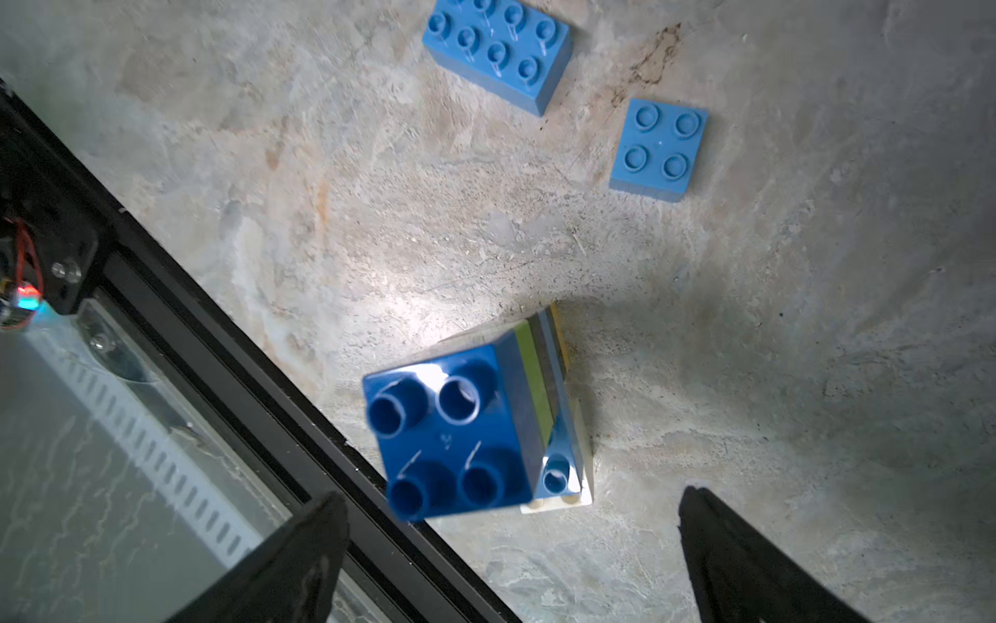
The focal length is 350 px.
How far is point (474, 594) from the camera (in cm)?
20.7
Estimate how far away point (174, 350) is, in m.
0.237
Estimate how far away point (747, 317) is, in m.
0.163
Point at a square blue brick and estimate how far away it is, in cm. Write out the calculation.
Position in the image: (662, 131)
Endpoints: (620, 139), (695, 159)
Span in the image = √((695 - 620)² + (159 - 139)²) = 78 px
Actual span ≈ 3.2 cm
Depth = focal length · actual span / span in the image = 350 · 3.2 / 78 = 14.4 cm
